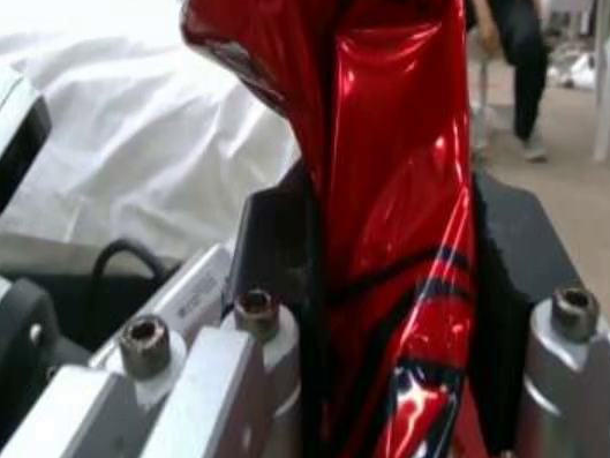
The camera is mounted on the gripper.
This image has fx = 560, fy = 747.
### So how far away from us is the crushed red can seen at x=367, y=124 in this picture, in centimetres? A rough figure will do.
Approx. 10cm

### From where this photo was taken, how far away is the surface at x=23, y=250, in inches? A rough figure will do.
Approx. 27in

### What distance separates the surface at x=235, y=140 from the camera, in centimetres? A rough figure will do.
Approx. 62cm

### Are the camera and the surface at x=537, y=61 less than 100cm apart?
No

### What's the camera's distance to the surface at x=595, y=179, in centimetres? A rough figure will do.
Approx. 230cm

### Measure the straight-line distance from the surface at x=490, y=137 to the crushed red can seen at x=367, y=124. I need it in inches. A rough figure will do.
Approx. 111in

